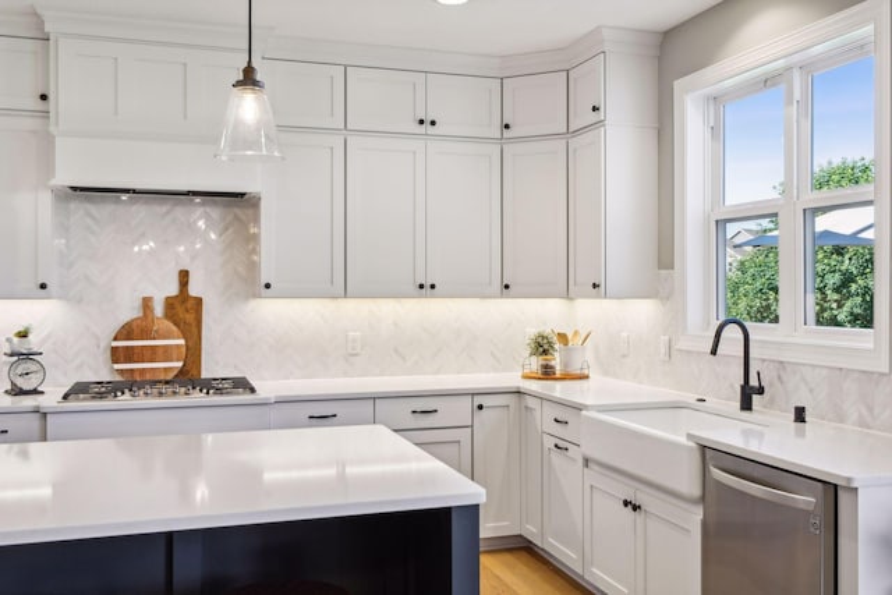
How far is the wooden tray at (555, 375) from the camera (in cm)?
436.3
